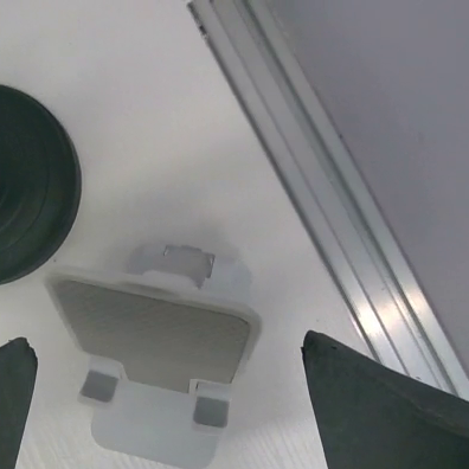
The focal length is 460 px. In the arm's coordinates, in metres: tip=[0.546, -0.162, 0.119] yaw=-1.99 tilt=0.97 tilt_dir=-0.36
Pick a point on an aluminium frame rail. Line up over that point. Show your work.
Aluminium frame rail: pixel (338, 213)
Where the gripper would land: (187, 339)
Gap right in the picture ≈ 0.085 m
Gap up in the picture ≈ 0.070 m
Picture right, in the arm's axes = (cos(yaw), sin(yaw)) = (cos(-1.99), sin(-1.99)) = (-0.407, -0.913)
Picture up, in the arm's axes = (-sin(yaw), cos(yaw)) = (0.913, -0.407)
Move = gap right × picture right + gap up × picture up = 0.085 × (-0.407, -0.913) + 0.070 × (0.913, -0.407) = (0.029, -0.106) m
New position = tip + move = (0.546, -0.162) + (0.029, -0.106) = (0.575, -0.268) m
Length of the move = √(0.029² + (-0.106)²) = 0.110 m
Lined up before moving (within 0.02 m)? 0.110 ≥ 0.02, so no
